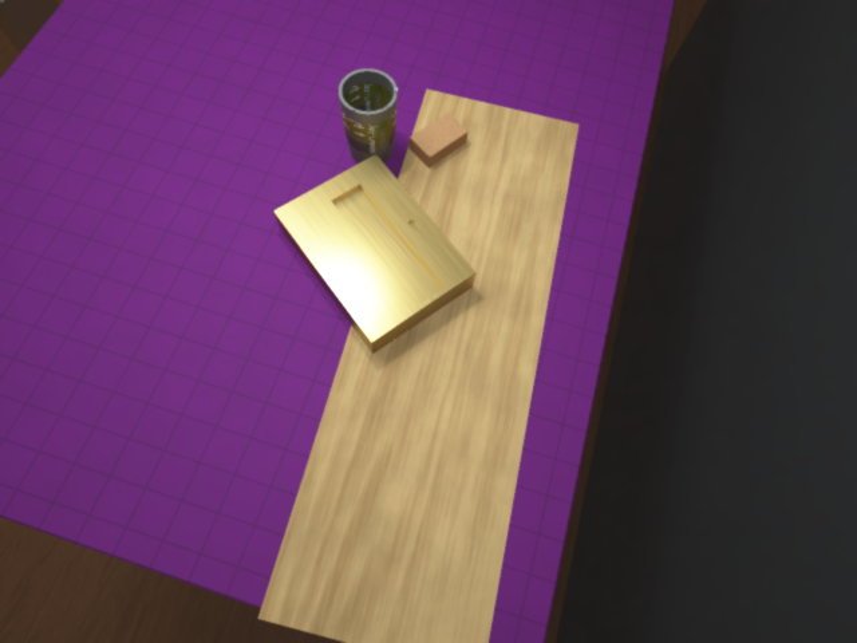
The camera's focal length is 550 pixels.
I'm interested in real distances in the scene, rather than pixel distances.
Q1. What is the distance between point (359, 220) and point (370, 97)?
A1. 15 centimeters

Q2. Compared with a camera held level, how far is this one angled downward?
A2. 68°

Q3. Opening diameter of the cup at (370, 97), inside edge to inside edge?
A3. 6 centimeters

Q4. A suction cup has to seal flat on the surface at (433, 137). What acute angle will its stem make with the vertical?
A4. 0°

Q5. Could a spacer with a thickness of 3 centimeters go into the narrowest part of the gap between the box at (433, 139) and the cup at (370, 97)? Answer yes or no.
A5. no

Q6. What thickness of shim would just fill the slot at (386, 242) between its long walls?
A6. 4 centimeters

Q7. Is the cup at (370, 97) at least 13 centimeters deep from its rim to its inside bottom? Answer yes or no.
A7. no

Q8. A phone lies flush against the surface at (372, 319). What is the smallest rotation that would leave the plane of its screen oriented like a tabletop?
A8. 0°

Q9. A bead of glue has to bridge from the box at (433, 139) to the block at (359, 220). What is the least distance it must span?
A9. 5 centimeters

